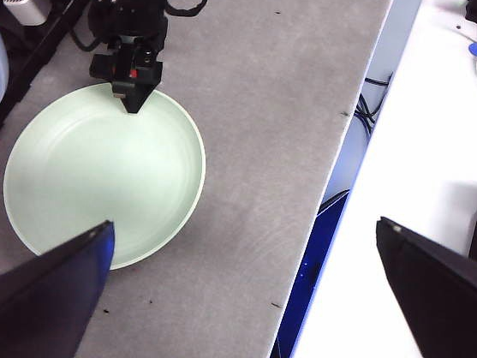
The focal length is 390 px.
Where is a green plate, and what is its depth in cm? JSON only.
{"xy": [90, 163], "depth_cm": 41.8}
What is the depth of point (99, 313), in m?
0.36
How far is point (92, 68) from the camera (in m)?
0.41
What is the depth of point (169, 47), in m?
0.47
